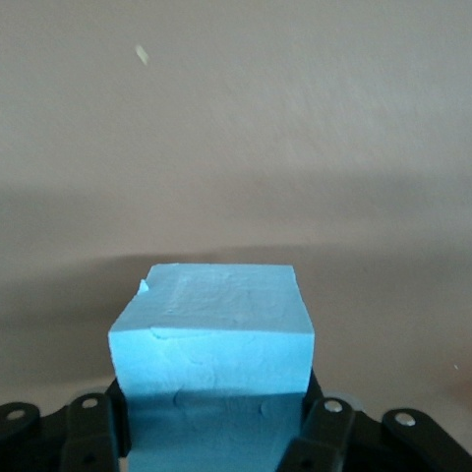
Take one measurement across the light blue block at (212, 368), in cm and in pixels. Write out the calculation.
Actual size ≈ 6.0 cm
Endpoints: (115, 368), (310, 368)
Size in pixels = 310 − 115 = 195 px
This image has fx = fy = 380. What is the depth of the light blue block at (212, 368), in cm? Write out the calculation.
Depth = focal length × actual size / size in pixels = 380 × 6.0 / 195 = 11.7 cm
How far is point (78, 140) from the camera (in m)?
0.194
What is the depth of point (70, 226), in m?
0.202
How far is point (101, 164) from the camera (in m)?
0.199
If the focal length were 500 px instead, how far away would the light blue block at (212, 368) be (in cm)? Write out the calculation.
Depth = focal length × actual size / size in pixels = 500 × 6.0 / 195 = 15.4 cm
